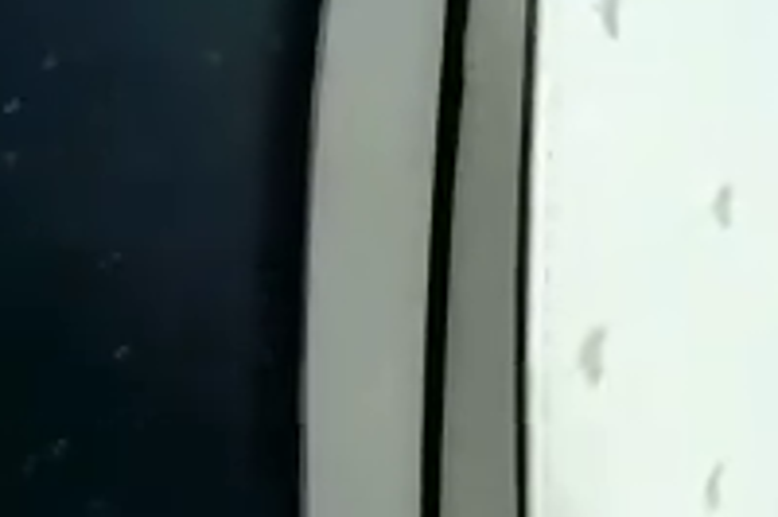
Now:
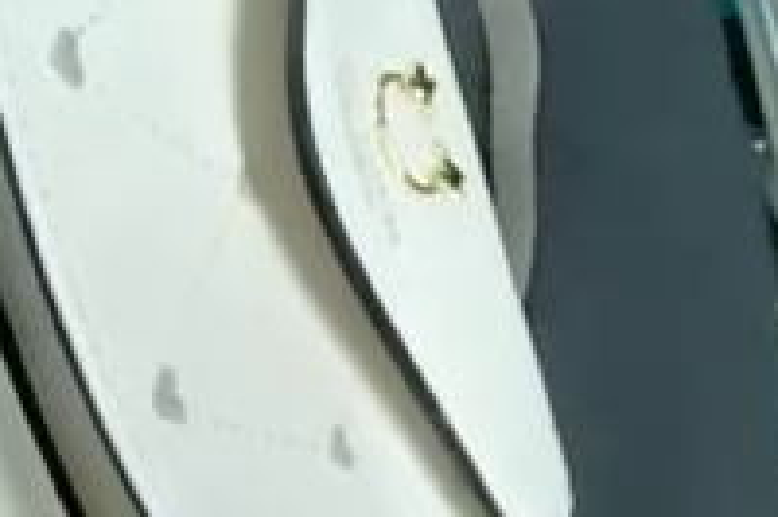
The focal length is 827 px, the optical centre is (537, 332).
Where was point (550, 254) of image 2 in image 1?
out of view
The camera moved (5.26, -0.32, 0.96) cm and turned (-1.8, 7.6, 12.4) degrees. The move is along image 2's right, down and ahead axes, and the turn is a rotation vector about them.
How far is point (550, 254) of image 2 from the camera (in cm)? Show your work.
Same point in image 1: out of view, so can't triangulate
Estimated depth ≈ 31.8 cm
